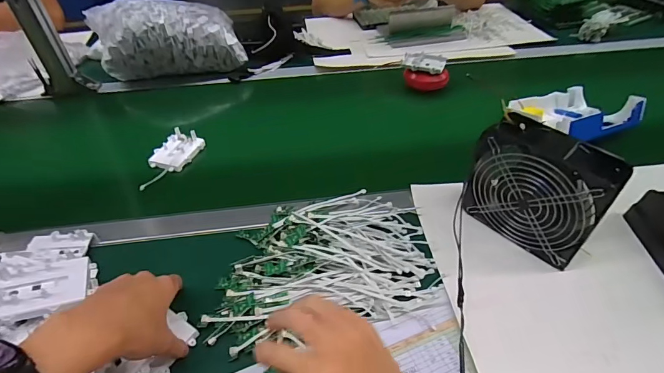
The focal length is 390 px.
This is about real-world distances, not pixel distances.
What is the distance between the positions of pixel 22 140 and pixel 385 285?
1.357m

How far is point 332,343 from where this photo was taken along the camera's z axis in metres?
0.307

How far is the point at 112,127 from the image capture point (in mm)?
876

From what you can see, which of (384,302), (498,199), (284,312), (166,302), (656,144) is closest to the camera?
(284,312)

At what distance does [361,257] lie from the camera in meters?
0.478

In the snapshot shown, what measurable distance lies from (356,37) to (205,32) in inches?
14.55

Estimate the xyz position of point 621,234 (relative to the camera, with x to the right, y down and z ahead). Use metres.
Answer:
(0.389, 0.065, 0.524)

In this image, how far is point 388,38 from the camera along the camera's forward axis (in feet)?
3.228

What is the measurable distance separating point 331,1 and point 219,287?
3.095 ft

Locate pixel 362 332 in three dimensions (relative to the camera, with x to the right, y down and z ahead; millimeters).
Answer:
(25, 119, 318)

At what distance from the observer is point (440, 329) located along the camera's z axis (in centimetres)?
43.7

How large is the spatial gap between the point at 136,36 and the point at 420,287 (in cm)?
72.5

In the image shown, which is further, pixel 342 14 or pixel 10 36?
pixel 342 14

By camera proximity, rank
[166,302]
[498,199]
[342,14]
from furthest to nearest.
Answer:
[342,14]
[498,199]
[166,302]

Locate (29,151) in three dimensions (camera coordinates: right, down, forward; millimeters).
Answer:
(-1001, -117, 1292)

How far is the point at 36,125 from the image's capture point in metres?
1.248

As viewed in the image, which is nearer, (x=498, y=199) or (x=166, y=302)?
(x=166, y=302)

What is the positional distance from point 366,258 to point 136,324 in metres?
0.256

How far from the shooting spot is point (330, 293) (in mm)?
437

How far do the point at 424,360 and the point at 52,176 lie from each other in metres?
1.469

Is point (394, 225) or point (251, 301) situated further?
point (394, 225)

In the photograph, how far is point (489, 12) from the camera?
41.94 inches

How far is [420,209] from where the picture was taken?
56.3 cm
